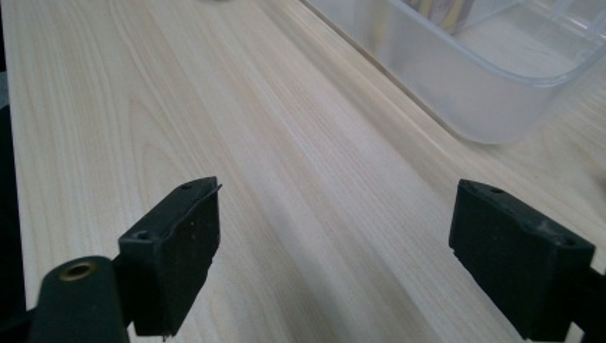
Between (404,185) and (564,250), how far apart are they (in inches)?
3.64

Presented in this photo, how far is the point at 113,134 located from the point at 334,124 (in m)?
0.13

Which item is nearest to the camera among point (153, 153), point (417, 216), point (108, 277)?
point (108, 277)

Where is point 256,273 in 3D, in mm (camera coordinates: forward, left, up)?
(135, 20, -44)

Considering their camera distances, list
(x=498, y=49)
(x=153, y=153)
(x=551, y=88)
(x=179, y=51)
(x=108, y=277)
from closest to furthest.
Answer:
(x=108, y=277), (x=551, y=88), (x=153, y=153), (x=498, y=49), (x=179, y=51)

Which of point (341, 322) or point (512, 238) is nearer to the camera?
point (512, 238)

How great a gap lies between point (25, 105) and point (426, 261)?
0.26 meters

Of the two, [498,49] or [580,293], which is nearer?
[580,293]

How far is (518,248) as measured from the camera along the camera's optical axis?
70 millimetres

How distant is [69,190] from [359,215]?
15.0cm

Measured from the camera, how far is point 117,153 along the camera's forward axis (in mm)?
176

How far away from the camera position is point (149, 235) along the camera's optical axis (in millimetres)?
63

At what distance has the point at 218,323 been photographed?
0.12m

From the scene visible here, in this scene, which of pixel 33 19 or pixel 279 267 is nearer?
pixel 279 267

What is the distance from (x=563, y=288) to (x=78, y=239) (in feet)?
0.60

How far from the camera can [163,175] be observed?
165 mm

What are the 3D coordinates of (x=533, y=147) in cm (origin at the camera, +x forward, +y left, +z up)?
(16.0, -11.8, 1.2)

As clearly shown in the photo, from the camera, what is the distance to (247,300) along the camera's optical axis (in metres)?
0.13

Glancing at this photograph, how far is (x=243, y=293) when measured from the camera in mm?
131

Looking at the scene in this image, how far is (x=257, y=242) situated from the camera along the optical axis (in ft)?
0.47

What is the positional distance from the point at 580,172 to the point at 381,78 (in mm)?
112

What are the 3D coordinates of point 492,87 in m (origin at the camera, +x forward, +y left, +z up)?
(0.125, -0.077, 0.034)

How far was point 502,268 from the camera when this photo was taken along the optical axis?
75mm
